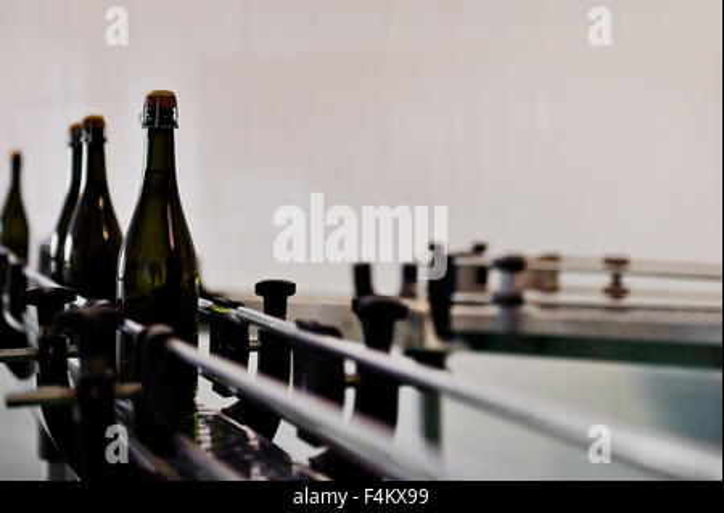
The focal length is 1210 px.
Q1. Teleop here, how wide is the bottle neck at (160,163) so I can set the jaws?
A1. 0.1 feet

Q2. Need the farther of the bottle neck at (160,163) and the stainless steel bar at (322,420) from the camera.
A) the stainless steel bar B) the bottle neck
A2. B

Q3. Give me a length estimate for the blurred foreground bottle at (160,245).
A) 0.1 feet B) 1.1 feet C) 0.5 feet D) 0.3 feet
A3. B

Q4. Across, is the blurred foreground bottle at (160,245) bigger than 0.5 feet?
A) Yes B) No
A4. B

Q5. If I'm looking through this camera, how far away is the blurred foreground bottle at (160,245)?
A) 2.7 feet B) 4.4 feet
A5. B

